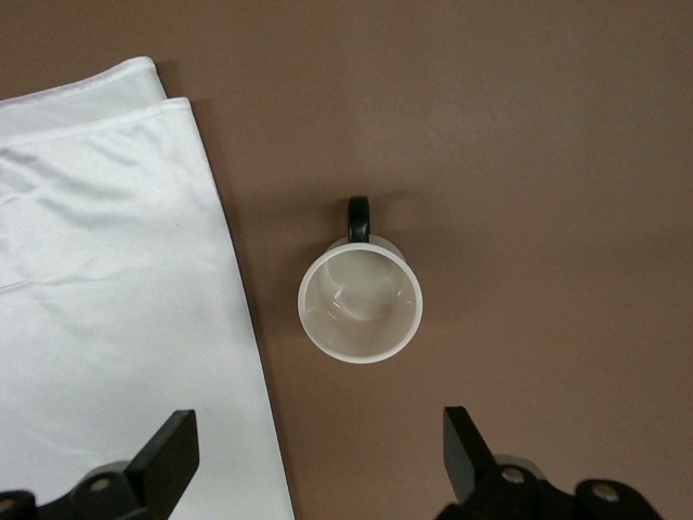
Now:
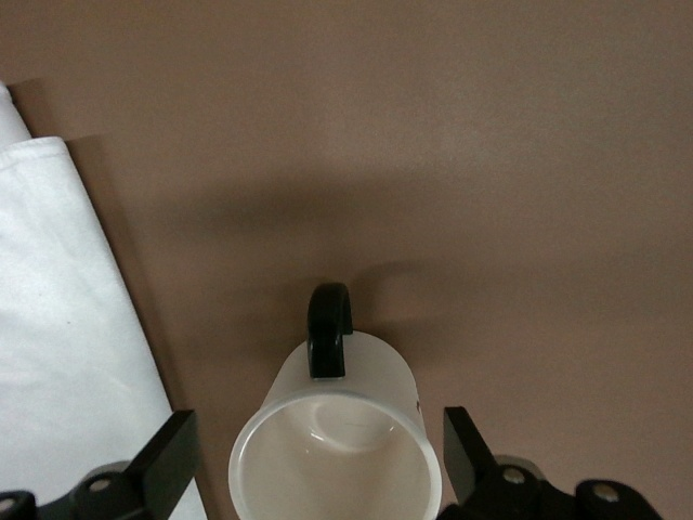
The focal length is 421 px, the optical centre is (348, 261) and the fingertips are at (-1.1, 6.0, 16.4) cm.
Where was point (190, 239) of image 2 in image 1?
[263, 169]
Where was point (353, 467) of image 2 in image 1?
[365, 325]
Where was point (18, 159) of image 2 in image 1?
[162, 111]
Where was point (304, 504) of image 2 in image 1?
[335, 338]
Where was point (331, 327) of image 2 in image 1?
[361, 216]
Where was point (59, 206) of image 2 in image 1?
[181, 143]
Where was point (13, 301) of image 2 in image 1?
[141, 209]
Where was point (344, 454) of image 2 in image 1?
[359, 321]
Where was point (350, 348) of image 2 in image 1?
[370, 238]
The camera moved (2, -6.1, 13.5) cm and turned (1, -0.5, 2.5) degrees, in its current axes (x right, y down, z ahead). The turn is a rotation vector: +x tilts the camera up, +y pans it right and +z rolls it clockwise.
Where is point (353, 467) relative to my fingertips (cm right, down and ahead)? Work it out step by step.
Match in image 1: (365, 325)
Lens distortion: small
Without the rotation = (365, 325) rotated by (-1, 0.5, -2.5) degrees = (372, 332)
Shift in y = 332 − 467 = -135 px
Pixels from centre = 332 − 261 = 71 px
Depth = (focal length × move down − pixels from centre × move ahead) / shift = (421 × (-6.1) − 71 × 13.5) / (-135) = (-2568.1 − 958.5) / (-135) = -3526.6 / (-135) = 26.1 cm
Right of the camera = (x − centre x) × depth / focal length = (353 − 348) × 26.1 / 421 = 0.3 cm
Down from the camera = (y − centre y) × depth / focal length = (467 − 261) × 26.1 / 421 = 12.8 cm
From the fingertips = (right, down, depth) − fingertips = (0.3, 12.8, 26.1) − (-1.1, 6.0, 16.4) = (1.4, 6.8, 9.7) cm
Between the fingers? no
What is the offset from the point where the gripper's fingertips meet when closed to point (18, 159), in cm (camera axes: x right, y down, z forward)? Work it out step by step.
Match in image 1: (162, 111)
Lens distortion: small
Without the rotation = (162, 111) rotated by (-1, 0.5, -2.5) degrees = (161, 128)
Shift in x = 161 − 18 = 143 px
Pixels from centre = 161 − 348 = -187 px
Depth = (focal length × move right − pixels from centre × move ahead) / shift = (421 × 2 − (-187) × 13.5) / 143 = (842 − (-2524.5)) / 143 = 3366.5 / 143 = 23.5 cm
Right of the camera ≈ -18.7 cm
Down from the camera ≈ -5.8 cm
From the fingertips = (right, down, depth) − fingertips = (-18.7, -5.8, 23.5) − (-1.1, 6.0, 16.4) = (-17.6, -11.8, 7.1) cm
Between the fingers? no
